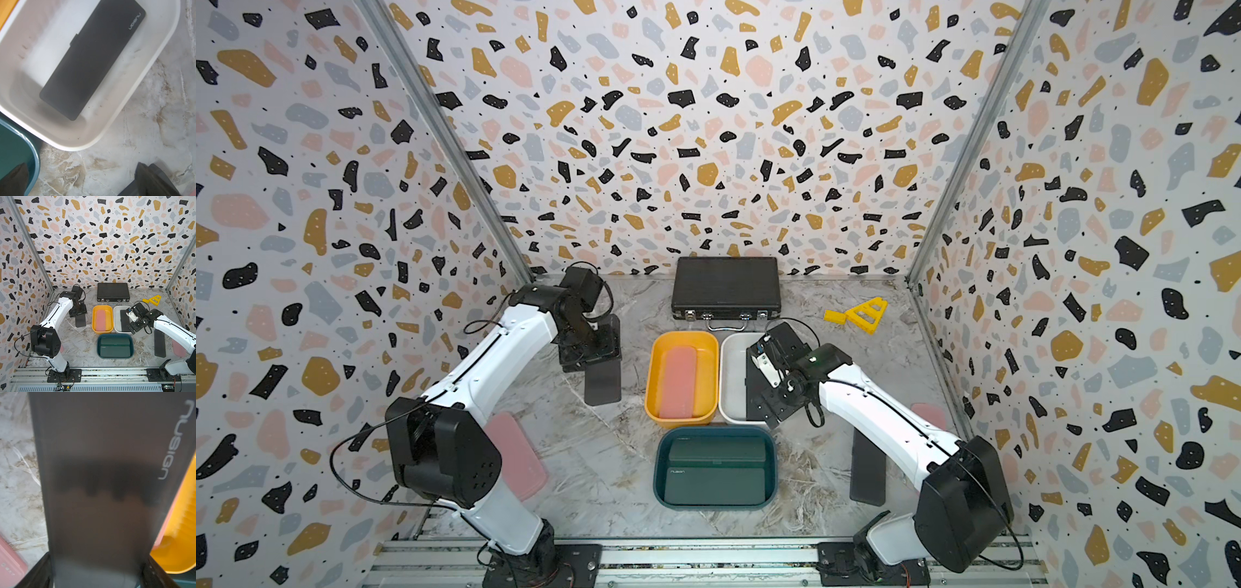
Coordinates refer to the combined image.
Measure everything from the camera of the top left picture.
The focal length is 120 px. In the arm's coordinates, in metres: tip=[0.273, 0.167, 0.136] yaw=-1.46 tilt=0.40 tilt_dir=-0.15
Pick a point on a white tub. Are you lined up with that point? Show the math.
White tub: at (107, 126)
Where the gripper would land: (77, 135)
Gap right in the image ≈ 0.039 m
Gap up in the image ≈ 0.017 m
Image right, in the arm's axes = (cos(yaw), sin(yaw)) = (cos(-1.46), sin(-1.46)) = (0.111, -0.994)
Image up, in the arm's axes = (-sin(yaw), cos(yaw)) = (0.994, 0.111)
Move = gap right × image right + gap up × image up = 0.039 × (0.111, -0.994) + 0.017 × (0.994, 0.111) = (0.021, -0.037) m
Goal = tip + move = (0.273, 0.167) + (0.021, -0.037) = (0.294, 0.130) m
Length of the move = √(0.021² + (-0.037)²) = 0.043 m
Lined up (within 0.02 m)? 0.043 ≥ 0.02, so no
